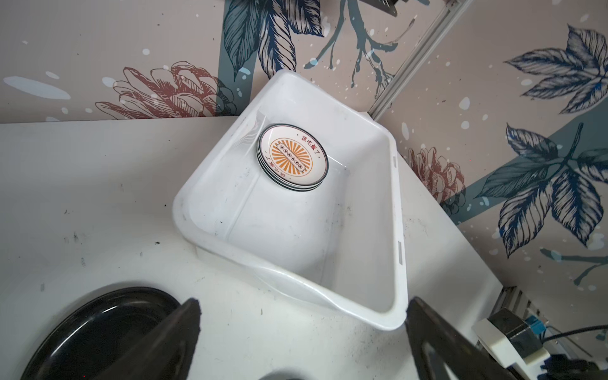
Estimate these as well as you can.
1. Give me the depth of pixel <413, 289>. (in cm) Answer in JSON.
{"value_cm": 49.0}
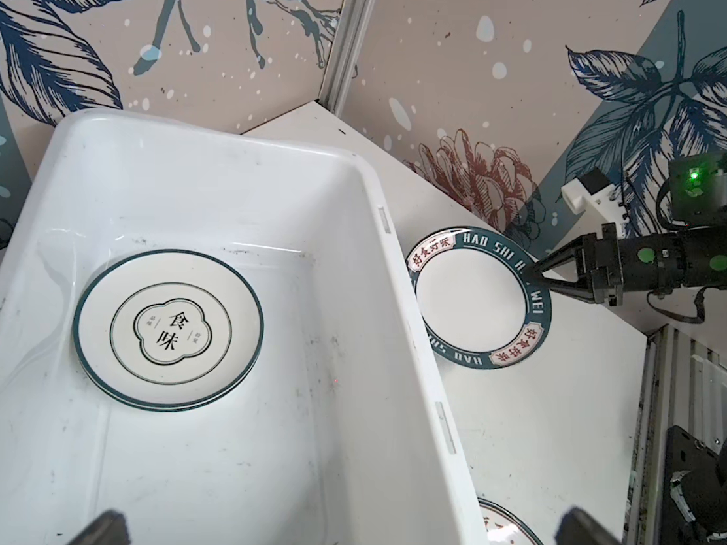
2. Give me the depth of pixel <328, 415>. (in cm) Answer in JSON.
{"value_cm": 46.1}
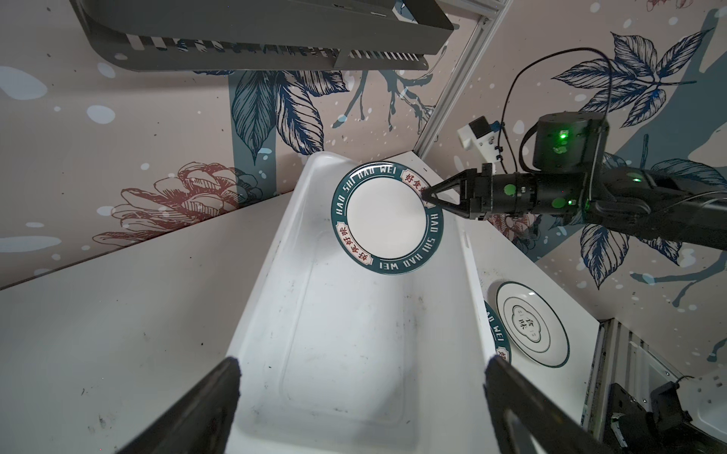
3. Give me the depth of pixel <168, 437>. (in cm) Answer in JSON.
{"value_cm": 6.1}
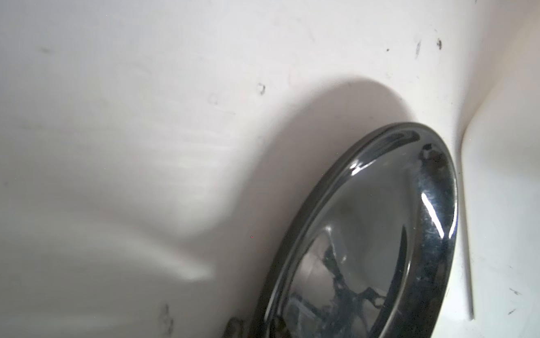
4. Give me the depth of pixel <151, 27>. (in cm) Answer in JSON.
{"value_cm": 6.0}
